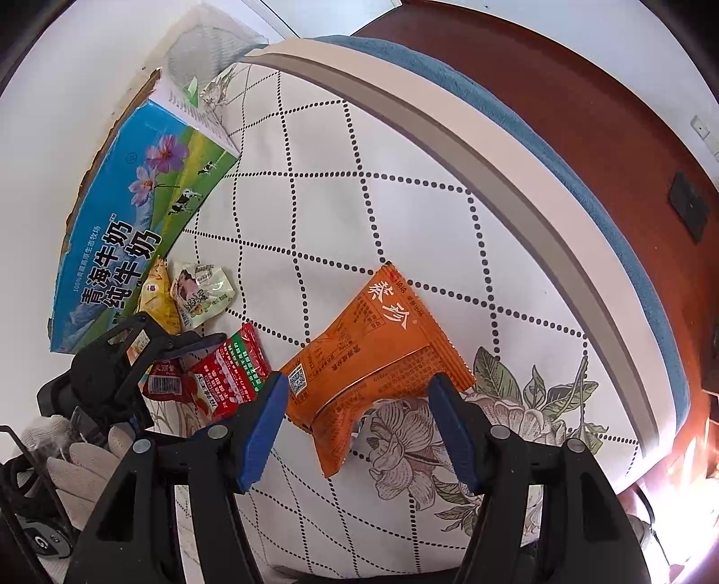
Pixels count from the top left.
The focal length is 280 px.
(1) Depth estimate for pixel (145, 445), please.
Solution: 2.3 inches
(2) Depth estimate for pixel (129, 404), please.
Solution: 4.3 inches
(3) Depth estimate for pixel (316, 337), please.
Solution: 6.3 inches
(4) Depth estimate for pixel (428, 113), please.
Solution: 5.2 inches
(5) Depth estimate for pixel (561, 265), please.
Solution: 4.2 inches
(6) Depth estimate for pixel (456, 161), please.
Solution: 5.0 inches
